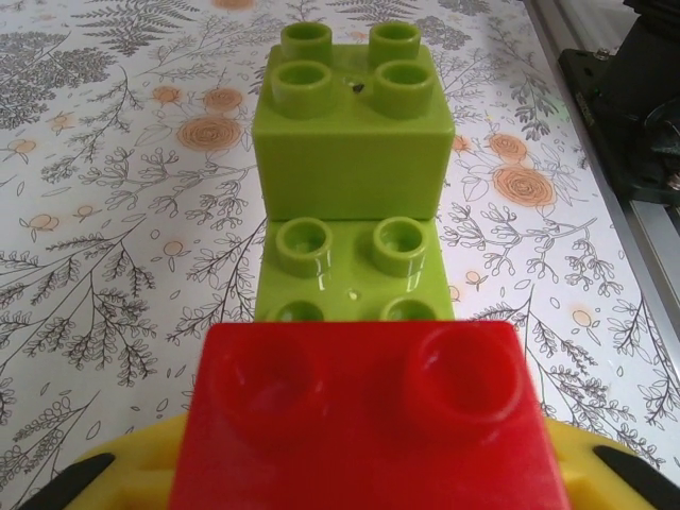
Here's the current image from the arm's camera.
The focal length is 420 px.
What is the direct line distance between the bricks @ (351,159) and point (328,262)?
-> 1.8 centimetres.
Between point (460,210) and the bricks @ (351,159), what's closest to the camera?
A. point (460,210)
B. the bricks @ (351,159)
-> B. the bricks @ (351,159)
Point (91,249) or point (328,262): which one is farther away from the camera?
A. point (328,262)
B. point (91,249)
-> B. point (91,249)
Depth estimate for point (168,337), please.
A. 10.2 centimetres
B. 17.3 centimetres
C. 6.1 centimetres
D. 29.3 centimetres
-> B. 17.3 centimetres
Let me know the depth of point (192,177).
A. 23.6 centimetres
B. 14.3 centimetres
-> A. 23.6 centimetres
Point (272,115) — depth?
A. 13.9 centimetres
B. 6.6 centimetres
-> B. 6.6 centimetres
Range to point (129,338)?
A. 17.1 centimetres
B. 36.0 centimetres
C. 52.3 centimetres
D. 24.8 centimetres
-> A. 17.1 centimetres
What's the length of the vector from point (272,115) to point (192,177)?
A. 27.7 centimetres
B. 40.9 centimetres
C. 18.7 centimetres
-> C. 18.7 centimetres
